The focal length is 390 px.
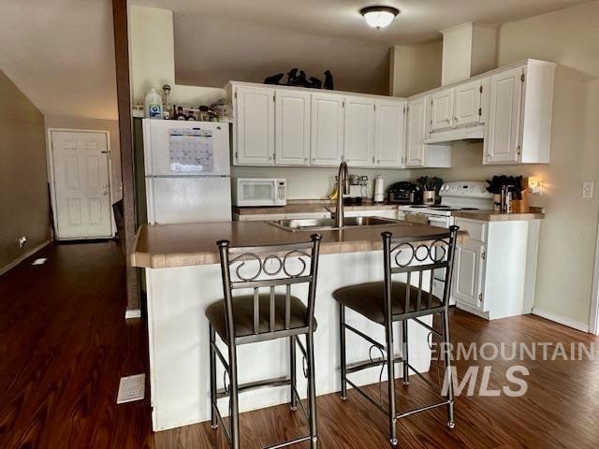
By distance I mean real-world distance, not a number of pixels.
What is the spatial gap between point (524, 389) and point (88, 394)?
2.40 metres

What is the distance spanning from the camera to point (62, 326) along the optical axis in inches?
119

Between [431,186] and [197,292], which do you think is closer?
[197,292]

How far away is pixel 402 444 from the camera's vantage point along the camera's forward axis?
5.64ft

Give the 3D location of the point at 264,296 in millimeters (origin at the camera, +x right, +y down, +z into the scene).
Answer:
(-161, 334, 1795)

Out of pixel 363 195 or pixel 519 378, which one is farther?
pixel 363 195

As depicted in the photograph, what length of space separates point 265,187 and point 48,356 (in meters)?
2.18

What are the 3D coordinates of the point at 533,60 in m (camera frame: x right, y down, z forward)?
(1.83, -1.28, 3.05)

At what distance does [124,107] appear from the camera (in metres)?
3.09

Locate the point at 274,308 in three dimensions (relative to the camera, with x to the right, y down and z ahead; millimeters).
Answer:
(-99, 335, 1561)

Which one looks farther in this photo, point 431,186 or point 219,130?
point 431,186

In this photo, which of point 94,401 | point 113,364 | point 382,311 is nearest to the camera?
point 382,311

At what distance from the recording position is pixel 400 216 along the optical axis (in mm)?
4078

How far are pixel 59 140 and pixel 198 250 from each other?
6.80 metres

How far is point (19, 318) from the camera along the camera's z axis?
3.21 m

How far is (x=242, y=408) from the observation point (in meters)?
1.94

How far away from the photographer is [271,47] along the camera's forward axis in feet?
14.3

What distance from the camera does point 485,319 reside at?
3.25m

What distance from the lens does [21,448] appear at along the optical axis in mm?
1686

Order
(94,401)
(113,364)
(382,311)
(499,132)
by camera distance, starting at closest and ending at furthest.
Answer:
(382,311)
(94,401)
(113,364)
(499,132)

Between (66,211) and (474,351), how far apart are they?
7.03 metres

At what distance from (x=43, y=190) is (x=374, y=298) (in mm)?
6668

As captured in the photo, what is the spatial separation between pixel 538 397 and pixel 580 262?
1.47m
